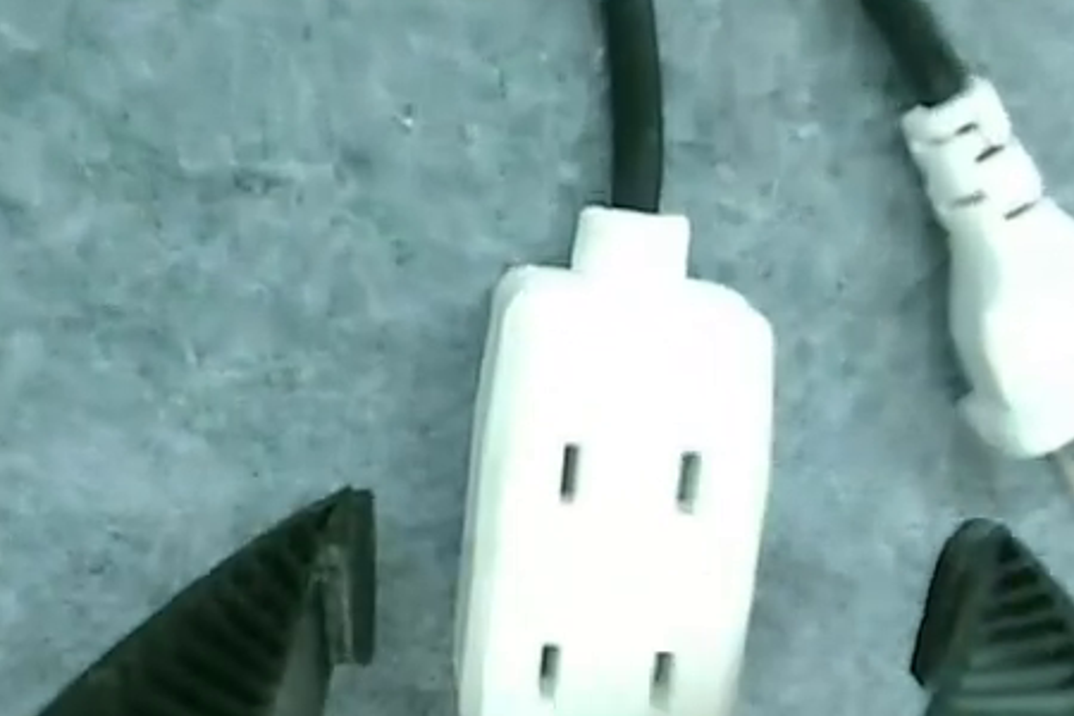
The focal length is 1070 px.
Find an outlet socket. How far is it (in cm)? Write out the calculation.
Location: (616, 500)
Edges: (471, 467), (766, 494)
Span in pixels = sqrt((766 - 471)**2 + (494 - 467)**2) = 296 px
Actual span ~ 3.2 cm
Depth = focal length * actual span / span in pixels = 1070 * 3.2 / 296 = 11.6 cm
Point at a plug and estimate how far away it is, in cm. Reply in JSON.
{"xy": [1056, 321], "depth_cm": 12.2}
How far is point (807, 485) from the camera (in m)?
0.138
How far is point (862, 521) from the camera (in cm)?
14.0
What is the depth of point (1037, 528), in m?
0.141
